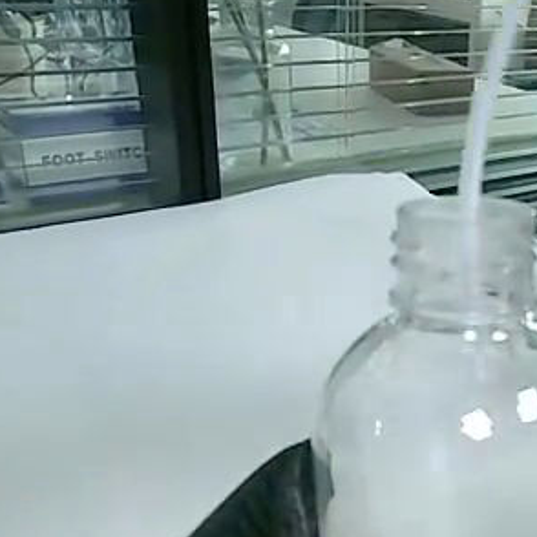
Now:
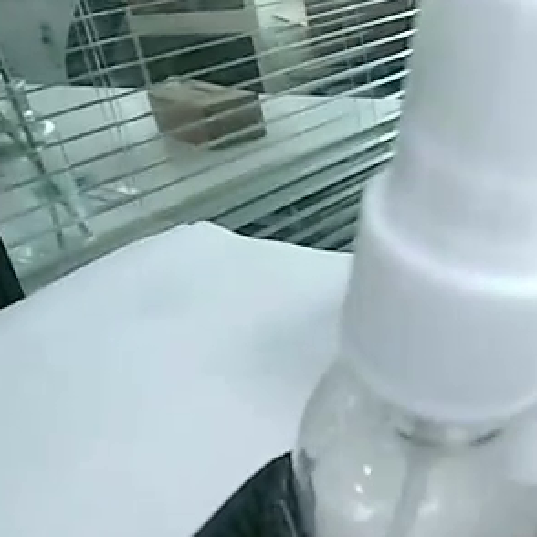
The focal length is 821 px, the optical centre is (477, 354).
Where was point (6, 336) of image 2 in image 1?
[197, 228]
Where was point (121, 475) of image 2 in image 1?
[280, 380]
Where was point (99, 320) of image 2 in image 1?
[284, 236]
